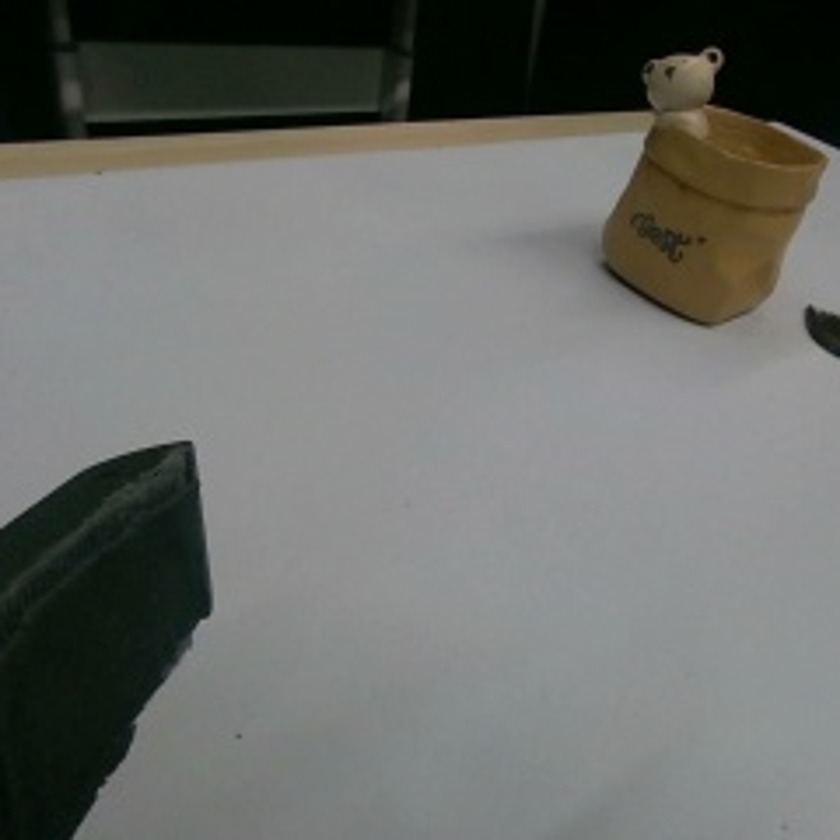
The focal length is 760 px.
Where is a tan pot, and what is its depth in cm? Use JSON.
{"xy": [722, 190], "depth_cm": 31.6}
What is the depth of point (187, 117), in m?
1.611
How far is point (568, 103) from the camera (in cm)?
173.2
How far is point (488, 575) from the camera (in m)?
0.213
